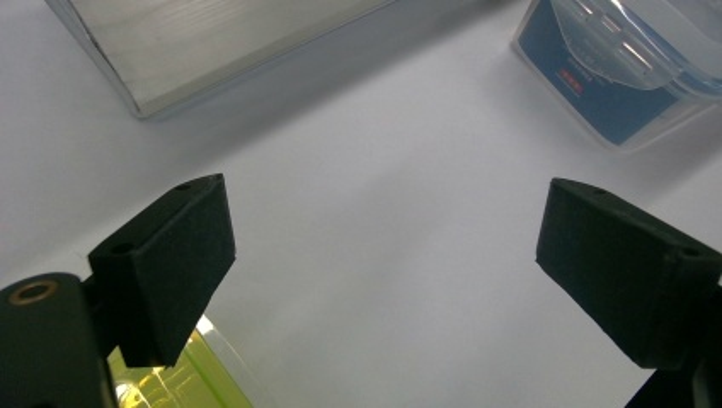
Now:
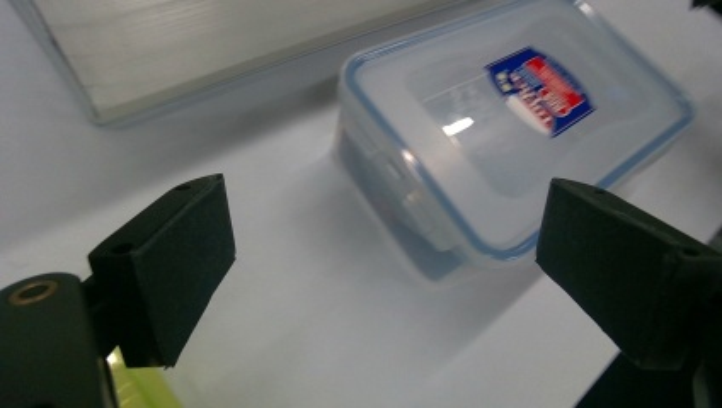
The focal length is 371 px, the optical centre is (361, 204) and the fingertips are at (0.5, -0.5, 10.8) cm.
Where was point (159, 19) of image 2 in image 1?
[188, 9]
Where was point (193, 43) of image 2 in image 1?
[222, 29]
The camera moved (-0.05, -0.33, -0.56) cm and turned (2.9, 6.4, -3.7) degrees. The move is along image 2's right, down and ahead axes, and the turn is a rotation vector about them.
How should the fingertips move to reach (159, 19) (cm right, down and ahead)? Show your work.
In image 1: (188, 9)
Lens distortion: small
With the camera's turn undone = (188, 9) rotated by (-2.9, -6.4, 3.7) degrees = (153, 10)
Parallax in y = 10 - 19 = -9 px, too small to triangulate
Depth by eye ≈ 23.2 cm
Right of the camera ≈ -12.8 cm
Down from the camera ≈ -11.7 cm
From the fingertips = (right, down, depth) - fingertips = (-12.8, -11.7, 23.2) - (0.5, -0.5, 10.8) = (-13.3, -11.2, 12.4) cm
Between the fingers? no
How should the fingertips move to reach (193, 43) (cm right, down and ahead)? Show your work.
In image 1: (222, 29)
Lens distortion: small
With the camera's turn undone = (222, 29) rotated by (-2.9, -6.4, 3.7) degrees = (188, 34)
Parallax in y = 34 - 43 = -9 px, too small to triangulate
Depth by eye ≈ 23.0 cm
Right of the camera = (x - centre x) * depth / focal length = (193 - 361) * 23.0 / 371 = -10.4 cm
Down from the camera = (y - centre y) * depth / focal length = (43 - 204) * 23.0 / 371 = -10.0 cm
From the fingertips = (right, down, depth) - fingertips = (-10.4, -10.0, 23.0) - (0.5, -0.5, 10.8) = (-10.9, -9.5, 12.2) cm
Between the fingers? no
